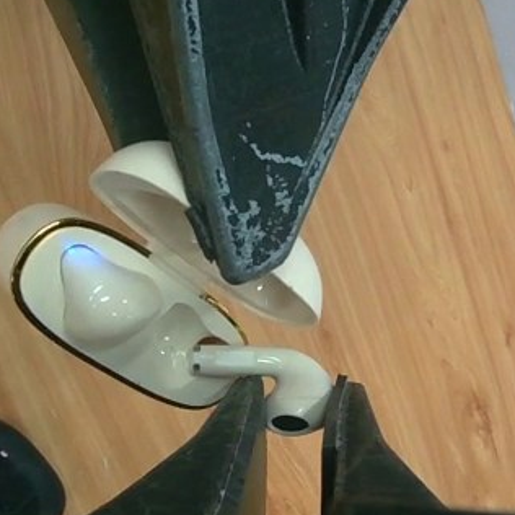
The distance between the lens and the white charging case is 0.112 metres.
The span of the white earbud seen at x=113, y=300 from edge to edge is 0.016 metres.
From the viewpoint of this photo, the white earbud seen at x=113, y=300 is 0.122 metres away.
